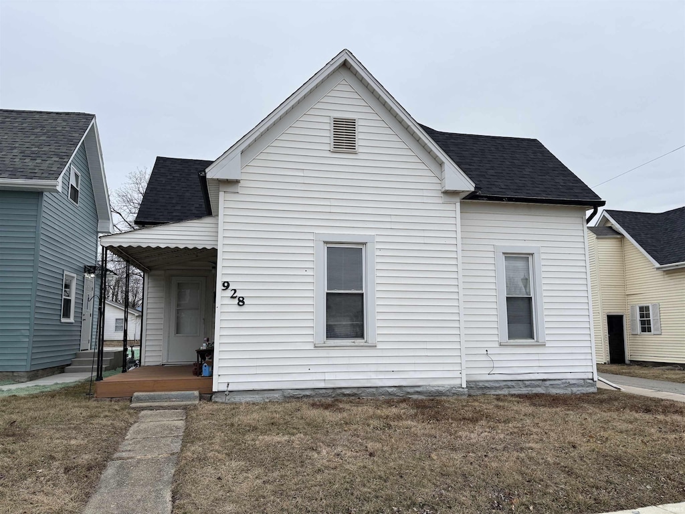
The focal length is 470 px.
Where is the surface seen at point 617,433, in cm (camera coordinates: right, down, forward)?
(353, 226, 605)

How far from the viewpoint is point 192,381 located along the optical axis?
7.99 meters

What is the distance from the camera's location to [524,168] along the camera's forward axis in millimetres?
10625

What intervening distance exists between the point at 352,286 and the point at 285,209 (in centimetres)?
178

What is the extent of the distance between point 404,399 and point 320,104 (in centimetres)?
545

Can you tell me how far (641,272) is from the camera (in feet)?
63.3

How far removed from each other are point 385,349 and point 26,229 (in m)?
8.91

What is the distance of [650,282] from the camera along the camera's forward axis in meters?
18.8

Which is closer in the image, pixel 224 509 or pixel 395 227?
pixel 224 509

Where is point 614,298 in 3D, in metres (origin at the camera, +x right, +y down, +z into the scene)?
(11.57, 1.75, 20.08)

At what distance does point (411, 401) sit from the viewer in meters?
7.94

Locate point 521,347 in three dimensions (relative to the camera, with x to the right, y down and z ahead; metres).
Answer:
(3.54, 1.80, 9.34)

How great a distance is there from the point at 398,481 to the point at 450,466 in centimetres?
69

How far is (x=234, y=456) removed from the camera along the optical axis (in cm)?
488

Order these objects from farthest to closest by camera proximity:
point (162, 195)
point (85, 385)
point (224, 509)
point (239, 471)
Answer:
point (162, 195)
point (85, 385)
point (239, 471)
point (224, 509)

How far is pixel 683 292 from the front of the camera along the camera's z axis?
17453mm

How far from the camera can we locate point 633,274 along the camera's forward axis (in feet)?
64.7

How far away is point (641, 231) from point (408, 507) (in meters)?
20.3

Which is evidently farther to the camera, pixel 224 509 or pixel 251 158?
pixel 251 158

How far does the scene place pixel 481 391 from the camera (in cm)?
896

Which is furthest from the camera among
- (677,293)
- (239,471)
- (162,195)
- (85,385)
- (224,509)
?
(677,293)

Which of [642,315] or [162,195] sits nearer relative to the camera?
[162,195]

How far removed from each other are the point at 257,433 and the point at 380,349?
10.0 ft
